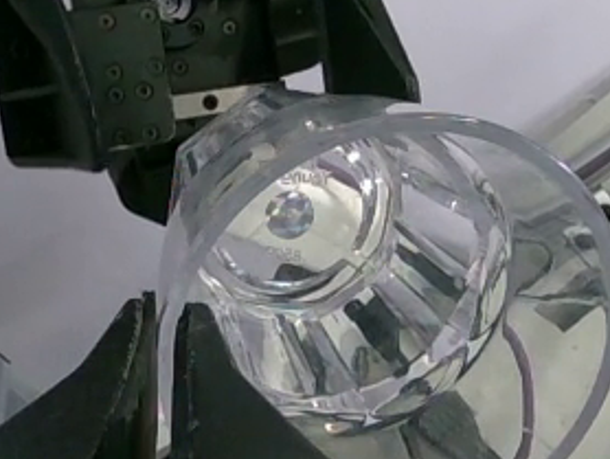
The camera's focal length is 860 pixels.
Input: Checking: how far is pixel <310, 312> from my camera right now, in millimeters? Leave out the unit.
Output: 182
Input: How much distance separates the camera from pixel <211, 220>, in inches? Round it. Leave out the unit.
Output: 5
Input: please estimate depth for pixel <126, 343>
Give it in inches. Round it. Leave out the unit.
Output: 5
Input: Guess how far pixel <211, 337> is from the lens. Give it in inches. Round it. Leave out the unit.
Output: 5
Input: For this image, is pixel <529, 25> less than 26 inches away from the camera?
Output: No.
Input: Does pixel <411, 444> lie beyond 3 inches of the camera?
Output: Yes.
